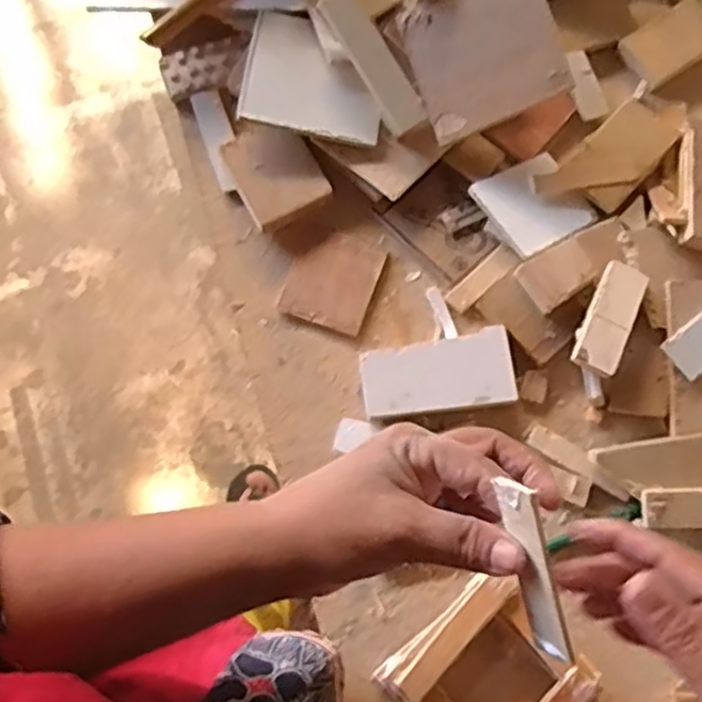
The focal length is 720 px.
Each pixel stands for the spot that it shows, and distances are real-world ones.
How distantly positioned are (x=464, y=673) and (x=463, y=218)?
31.2cm

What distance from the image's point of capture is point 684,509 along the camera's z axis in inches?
17.93

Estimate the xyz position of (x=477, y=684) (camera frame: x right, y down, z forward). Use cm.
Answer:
(8.0, 21.0, 45.1)

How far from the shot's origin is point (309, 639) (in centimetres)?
43.3

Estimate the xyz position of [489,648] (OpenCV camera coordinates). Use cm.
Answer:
(8.8, 19.0, 45.9)

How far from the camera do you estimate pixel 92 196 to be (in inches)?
58.82

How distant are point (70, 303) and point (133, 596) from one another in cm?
118.9

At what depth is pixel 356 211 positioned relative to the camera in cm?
53.4

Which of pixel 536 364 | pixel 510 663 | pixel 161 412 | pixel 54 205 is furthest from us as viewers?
pixel 54 205

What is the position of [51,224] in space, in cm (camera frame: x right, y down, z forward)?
(-61.4, -26.0, 147.3)

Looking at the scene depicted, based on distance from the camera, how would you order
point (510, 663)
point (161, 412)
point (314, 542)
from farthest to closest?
point (161, 412) → point (510, 663) → point (314, 542)

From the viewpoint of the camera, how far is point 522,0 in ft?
1.605

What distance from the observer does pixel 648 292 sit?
49.4 centimetres

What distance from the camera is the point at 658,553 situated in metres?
0.315

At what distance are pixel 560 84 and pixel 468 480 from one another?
30.6 cm

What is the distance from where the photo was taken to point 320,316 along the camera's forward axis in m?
0.512

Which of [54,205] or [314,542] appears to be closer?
[314,542]

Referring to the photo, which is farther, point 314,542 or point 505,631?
point 505,631

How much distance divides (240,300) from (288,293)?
3.8cm

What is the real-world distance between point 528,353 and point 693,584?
0.215 metres

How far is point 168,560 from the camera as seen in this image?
13.02 inches

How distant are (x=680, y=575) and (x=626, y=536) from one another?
2.6 cm

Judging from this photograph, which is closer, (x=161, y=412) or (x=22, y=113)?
(x=161, y=412)
